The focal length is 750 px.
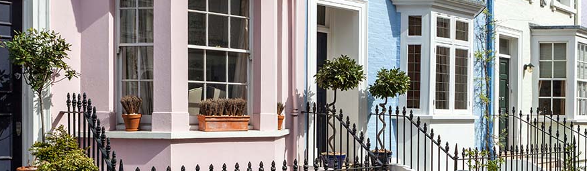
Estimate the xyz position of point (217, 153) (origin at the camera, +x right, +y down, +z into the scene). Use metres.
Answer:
(-0.71, 0.63, 6.99)

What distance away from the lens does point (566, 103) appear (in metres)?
11.9

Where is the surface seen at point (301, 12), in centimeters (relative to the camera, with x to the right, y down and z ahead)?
(9, -81, 828)

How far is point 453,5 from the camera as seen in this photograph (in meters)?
9.56

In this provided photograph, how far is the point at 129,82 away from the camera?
7.01 m

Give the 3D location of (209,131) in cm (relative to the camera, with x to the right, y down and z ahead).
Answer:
(-77, 43, 694)

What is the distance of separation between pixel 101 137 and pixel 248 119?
1541 mm

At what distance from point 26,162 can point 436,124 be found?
500 cm

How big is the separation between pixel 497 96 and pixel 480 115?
0.61m

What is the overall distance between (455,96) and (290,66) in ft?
8.88

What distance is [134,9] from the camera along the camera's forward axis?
6996mm

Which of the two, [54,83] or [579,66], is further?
[579,66]

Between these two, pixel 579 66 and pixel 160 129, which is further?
pixel 579 66

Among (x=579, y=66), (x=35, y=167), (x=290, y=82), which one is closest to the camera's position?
(x=35, y=167)

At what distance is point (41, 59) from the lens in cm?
637

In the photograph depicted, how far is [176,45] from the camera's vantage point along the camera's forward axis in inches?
268

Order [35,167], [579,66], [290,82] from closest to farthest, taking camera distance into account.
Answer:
[35,167] → [290,82] → [579,66]

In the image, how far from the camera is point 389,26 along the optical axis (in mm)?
9326

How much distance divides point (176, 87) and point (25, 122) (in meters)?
1.34

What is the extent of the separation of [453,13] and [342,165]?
264 centimetres

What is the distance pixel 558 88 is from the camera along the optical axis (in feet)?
39.2

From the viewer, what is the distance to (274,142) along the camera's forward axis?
744 centimetres

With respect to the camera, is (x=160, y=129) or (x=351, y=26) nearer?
(x=160, y=129)
